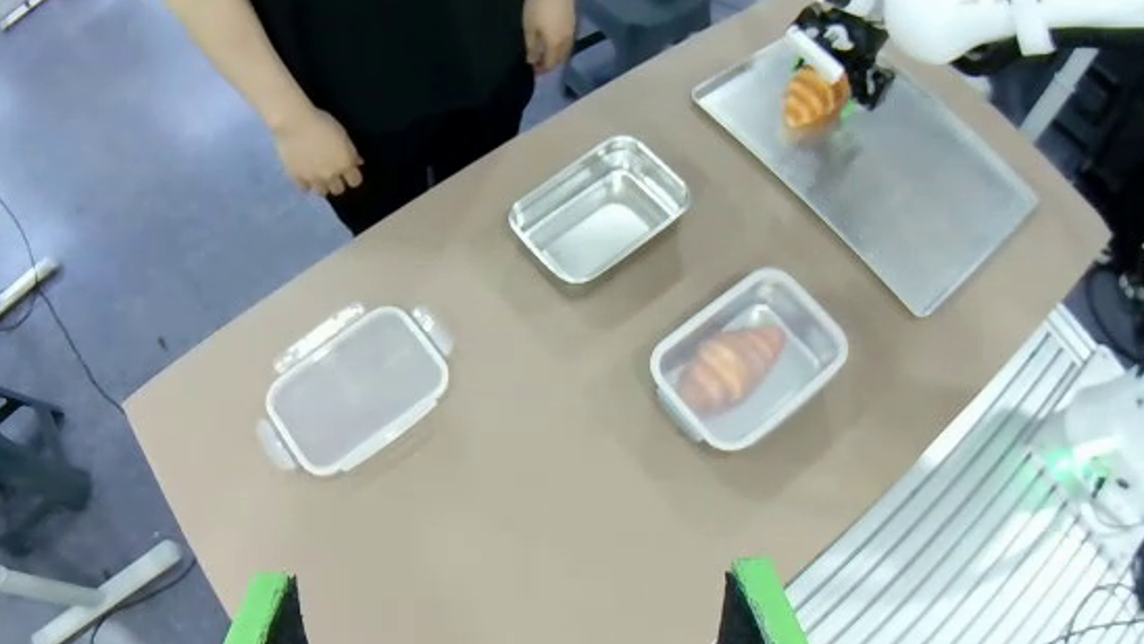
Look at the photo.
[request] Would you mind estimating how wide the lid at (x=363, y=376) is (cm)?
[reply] 21.2
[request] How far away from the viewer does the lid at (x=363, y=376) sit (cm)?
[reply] 80.4
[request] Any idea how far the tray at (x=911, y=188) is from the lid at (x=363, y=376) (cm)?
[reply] 71.3
